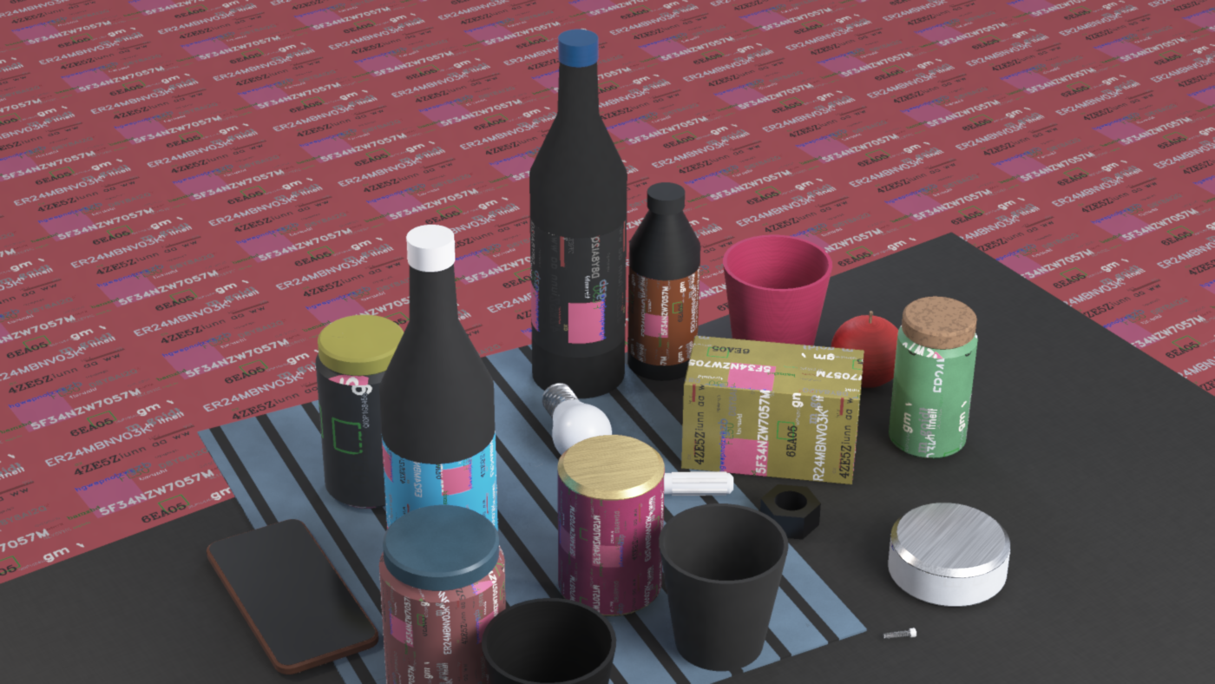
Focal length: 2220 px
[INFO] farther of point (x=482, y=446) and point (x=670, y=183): point (x=670, y=183)
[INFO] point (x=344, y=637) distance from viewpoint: 1.53 meters
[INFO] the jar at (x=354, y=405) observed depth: 1.61 meters
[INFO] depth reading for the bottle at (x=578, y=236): 1.71 meters
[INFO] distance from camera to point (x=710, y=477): 1.68 meters
